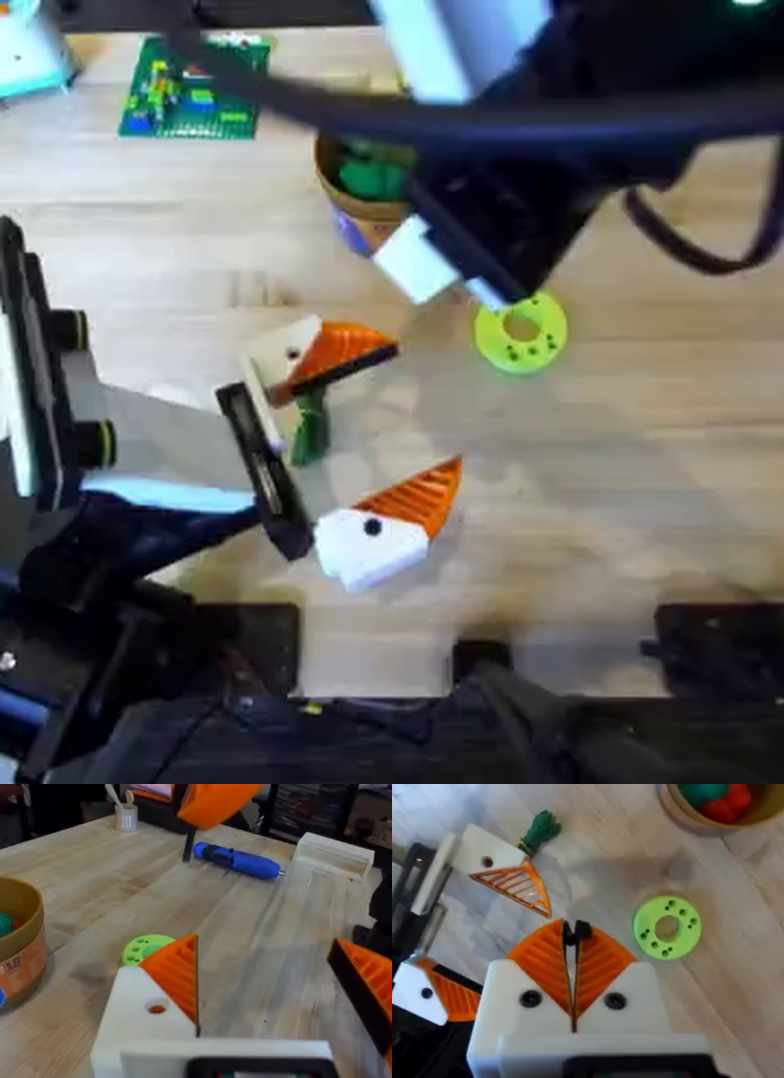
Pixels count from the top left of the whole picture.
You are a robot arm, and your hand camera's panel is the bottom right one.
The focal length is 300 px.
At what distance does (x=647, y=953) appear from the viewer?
0.442 meters

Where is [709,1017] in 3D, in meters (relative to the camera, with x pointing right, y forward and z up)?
(0.180, 0.462, -0.129)

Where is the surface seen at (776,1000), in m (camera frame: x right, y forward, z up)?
(0.274, 0.459, -0.102)

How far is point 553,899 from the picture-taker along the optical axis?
42.5 centimetres

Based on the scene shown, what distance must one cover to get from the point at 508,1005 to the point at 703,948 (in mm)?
373

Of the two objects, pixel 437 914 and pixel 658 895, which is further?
pixel 658 895

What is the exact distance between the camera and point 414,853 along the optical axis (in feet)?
0.720

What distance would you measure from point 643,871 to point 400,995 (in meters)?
0.325

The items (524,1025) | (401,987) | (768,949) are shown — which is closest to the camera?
(524,1025)

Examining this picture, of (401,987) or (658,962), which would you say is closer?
(401,987)

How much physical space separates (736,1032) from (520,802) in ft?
1.504

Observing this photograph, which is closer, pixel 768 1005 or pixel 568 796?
pixel 568 796

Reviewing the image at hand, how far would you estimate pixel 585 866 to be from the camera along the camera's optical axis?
418 mm

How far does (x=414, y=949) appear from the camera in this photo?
0.834ft

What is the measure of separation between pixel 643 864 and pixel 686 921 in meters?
0.098

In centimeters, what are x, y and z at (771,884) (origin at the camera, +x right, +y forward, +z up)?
(25.1, 42.8, 6.4)

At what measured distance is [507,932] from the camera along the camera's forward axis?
43.3 cm

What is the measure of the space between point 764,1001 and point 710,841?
247mm

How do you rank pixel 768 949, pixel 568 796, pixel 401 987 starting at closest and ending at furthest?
1. pixel 401 987
2. pixel 568 796
3. pixel 768 949

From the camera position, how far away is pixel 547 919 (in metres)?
0.432

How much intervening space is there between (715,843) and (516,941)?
0.308 m

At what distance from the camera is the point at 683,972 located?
0.448m

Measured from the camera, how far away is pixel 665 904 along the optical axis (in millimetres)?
410
